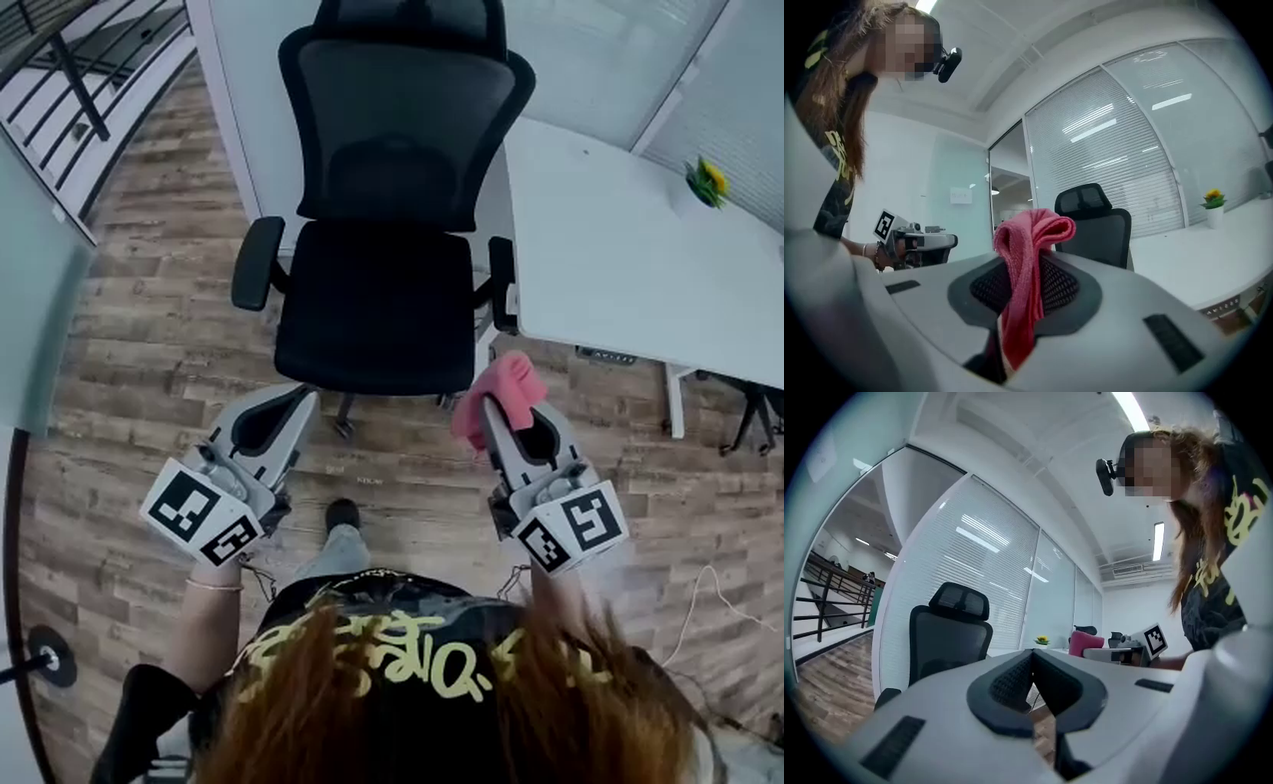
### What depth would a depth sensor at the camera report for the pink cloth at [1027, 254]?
7.8 cm.

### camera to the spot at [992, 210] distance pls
174.2 cm.

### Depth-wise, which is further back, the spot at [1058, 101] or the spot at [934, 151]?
The spot at [934, 151].

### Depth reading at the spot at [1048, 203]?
103.0 cm.

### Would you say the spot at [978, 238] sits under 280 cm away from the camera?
Yes.

